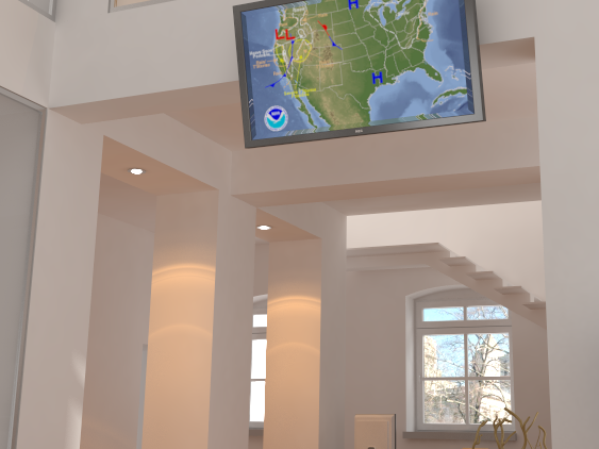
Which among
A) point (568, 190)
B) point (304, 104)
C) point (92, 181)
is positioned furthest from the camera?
point (92, 181)

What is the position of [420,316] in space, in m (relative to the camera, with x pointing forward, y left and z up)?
(11.83, -1.52, -1.15)

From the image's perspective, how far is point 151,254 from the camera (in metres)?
11.9

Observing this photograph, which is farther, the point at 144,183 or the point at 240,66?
the point at 144,183

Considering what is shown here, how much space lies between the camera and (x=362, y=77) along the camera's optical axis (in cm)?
508

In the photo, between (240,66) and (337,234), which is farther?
(337,234)

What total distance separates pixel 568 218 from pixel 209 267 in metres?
4.04

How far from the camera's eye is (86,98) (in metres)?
6.04

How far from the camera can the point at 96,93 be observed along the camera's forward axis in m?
6.02

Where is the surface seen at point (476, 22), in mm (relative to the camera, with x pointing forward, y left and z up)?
(4817, -912, 1041)

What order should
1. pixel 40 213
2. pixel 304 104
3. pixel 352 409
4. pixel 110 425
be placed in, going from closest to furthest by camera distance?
pixel 304 104 → pixel 40 213 → pixel 110 425 → pixel 352 409

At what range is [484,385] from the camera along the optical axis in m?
13.1

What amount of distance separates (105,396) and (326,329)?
108 inches

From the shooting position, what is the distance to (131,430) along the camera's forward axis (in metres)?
11.3

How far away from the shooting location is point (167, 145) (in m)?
7.45

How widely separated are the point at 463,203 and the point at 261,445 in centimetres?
421

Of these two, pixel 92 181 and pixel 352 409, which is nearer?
pixel 92 181

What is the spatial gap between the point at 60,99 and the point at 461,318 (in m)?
8.52

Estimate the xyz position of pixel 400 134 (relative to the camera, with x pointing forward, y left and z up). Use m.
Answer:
(7.76, -0.84, 0.74)

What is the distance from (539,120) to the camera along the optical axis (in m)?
4.75

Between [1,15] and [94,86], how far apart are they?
0.70 meters

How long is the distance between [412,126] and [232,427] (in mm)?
4007

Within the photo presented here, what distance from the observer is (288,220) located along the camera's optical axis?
9397mm
